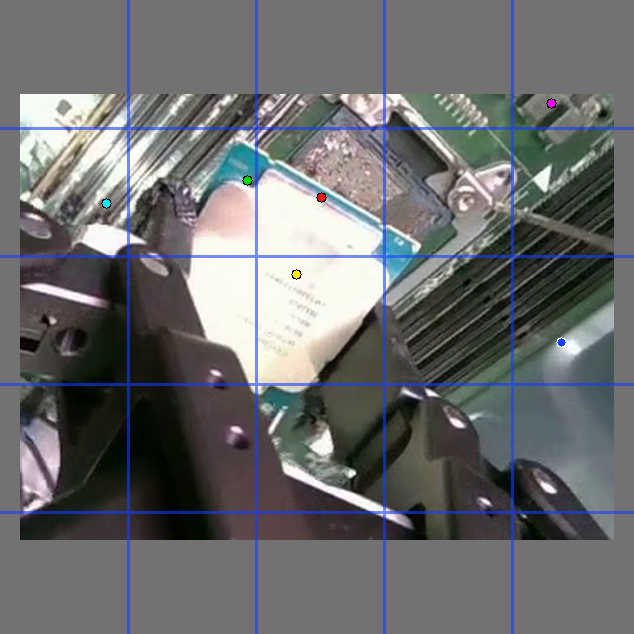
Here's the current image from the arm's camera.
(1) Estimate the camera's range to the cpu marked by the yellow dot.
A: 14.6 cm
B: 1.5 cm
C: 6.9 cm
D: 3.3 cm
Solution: A
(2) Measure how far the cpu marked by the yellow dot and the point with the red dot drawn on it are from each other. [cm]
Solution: 1.7 cm.
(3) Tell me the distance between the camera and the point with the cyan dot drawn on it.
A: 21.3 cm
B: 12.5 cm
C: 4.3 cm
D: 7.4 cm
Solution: A
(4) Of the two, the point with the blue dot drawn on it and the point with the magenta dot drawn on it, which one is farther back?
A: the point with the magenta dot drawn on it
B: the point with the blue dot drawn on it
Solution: B
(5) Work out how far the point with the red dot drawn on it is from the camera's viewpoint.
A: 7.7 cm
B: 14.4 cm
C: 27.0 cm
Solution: B
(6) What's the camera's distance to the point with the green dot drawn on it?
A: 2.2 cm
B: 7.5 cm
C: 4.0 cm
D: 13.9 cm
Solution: D
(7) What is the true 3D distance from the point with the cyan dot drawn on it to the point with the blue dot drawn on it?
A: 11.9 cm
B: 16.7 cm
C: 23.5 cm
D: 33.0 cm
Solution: B
